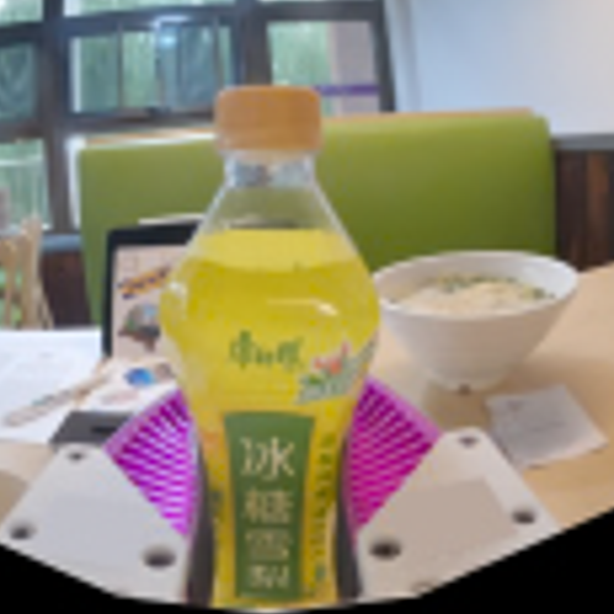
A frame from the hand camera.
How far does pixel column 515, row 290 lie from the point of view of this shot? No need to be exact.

15 inches

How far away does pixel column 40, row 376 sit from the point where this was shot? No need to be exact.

17 inches

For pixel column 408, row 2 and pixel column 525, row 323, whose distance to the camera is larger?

Pixel column 408, row 2

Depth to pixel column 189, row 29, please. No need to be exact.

97 inches

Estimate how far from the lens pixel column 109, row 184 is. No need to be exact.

40 inches

